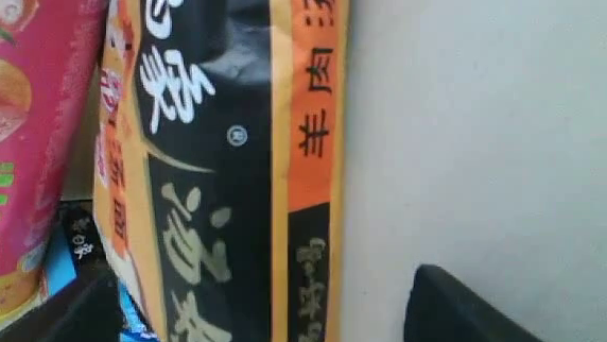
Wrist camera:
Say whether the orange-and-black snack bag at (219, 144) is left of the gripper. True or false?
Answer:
true
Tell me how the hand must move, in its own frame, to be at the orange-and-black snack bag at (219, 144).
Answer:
left 0.010 m, up 0.033 m and forward 0.014 m
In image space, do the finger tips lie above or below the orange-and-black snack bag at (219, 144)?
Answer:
below
